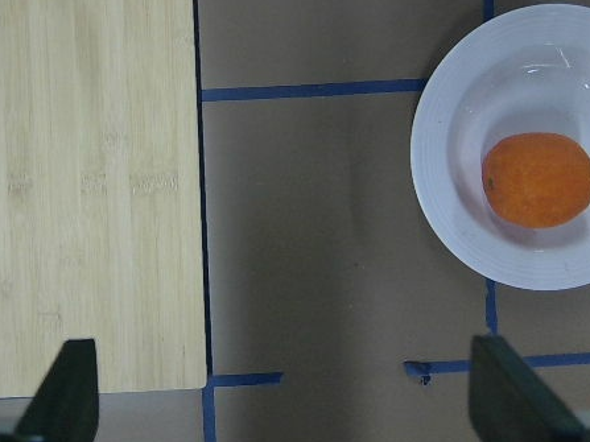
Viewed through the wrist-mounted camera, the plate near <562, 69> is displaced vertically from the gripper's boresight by 7.2 cm up.
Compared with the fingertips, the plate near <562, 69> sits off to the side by 25.1 cm right.
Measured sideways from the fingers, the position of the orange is 20.8 cm right.
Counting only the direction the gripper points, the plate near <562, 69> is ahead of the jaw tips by 34.1 cm.
